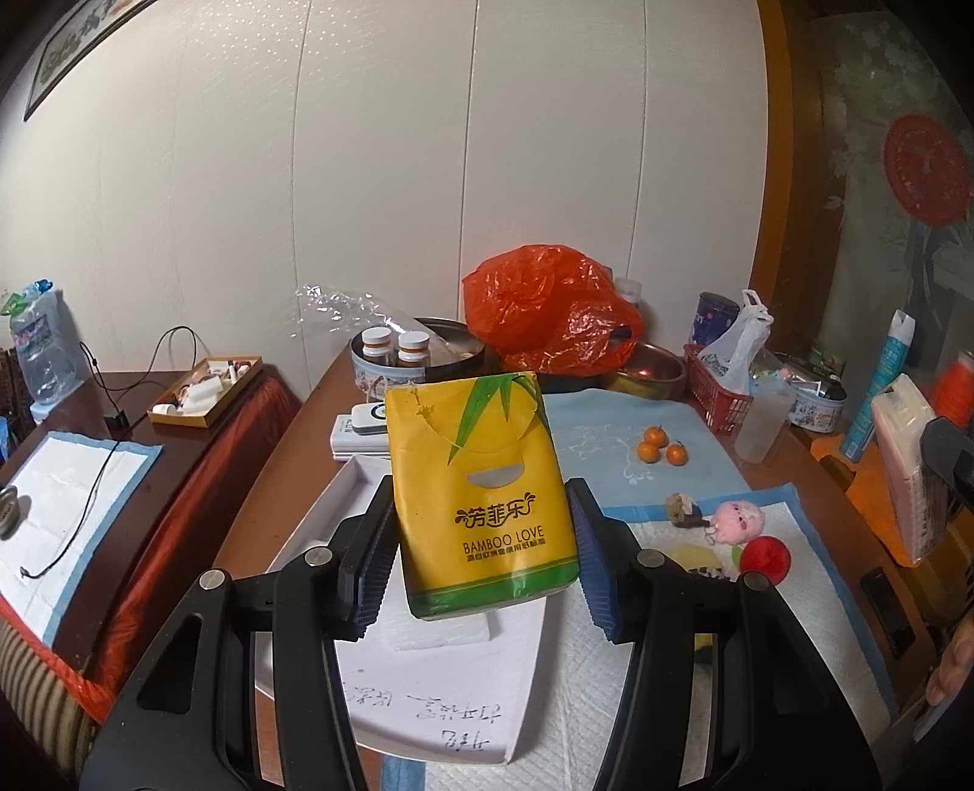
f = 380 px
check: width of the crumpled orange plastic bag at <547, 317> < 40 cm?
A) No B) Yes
B
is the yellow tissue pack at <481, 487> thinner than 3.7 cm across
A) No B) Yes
A
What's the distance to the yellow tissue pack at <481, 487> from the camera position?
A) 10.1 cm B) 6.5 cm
A
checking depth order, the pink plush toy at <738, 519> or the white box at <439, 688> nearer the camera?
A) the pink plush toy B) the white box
B
